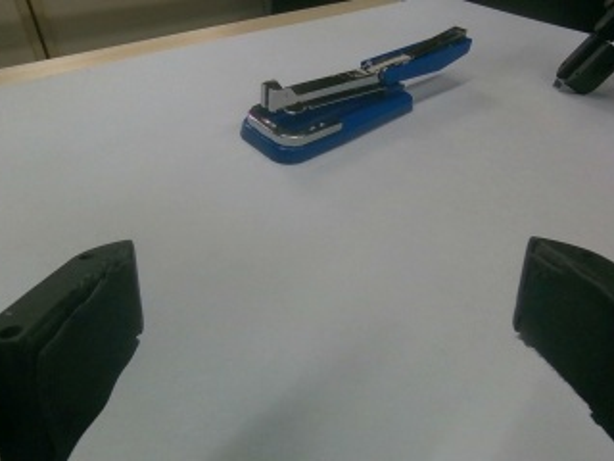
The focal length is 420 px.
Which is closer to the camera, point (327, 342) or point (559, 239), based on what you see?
point (327, 342)

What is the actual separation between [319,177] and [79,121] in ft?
0.579

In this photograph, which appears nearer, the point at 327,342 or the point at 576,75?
the point at 327,342

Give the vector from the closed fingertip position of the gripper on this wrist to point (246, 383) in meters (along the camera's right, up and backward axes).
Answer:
(-0.027, -0.050, -0.042)

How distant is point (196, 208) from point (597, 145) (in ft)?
0.941

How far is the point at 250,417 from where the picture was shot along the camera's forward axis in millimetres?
146

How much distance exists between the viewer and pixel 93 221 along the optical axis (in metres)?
0.213

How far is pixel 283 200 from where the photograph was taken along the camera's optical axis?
23.7 cm

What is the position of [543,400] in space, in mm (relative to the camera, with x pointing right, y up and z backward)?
(89, -64, -160)

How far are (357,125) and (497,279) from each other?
139 millimetres

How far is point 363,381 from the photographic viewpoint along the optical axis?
0.160 metres

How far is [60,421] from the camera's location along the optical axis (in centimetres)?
6.3

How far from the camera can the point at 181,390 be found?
15.1cm

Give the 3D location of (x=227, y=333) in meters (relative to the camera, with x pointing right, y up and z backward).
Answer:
(-0.033, -0.042, -0.171)

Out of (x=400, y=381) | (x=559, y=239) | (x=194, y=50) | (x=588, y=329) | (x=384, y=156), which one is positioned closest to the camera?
(x=588, y=329)

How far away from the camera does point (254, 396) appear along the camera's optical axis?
15.2cm

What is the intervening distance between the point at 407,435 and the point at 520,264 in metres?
0.113

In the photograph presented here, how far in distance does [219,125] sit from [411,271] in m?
0.172

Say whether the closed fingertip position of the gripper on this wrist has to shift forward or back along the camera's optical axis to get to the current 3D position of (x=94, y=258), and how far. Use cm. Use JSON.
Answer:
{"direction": "back", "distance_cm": 3.3}

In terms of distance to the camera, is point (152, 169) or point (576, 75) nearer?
point (152, 169)

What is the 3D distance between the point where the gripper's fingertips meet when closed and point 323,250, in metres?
0.096

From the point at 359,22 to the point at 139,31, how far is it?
121.9cm

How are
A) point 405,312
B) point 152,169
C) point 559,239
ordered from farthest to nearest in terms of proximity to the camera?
point 152,169 → point 559,239 → point 405,312

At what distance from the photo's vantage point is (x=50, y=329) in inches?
2.41

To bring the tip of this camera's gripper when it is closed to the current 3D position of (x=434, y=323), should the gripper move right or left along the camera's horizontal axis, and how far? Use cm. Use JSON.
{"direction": "right", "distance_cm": 5.1}

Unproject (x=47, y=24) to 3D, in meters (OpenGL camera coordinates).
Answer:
(-0.791, 0.628, -1.218)

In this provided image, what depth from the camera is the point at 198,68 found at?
0.365 metres
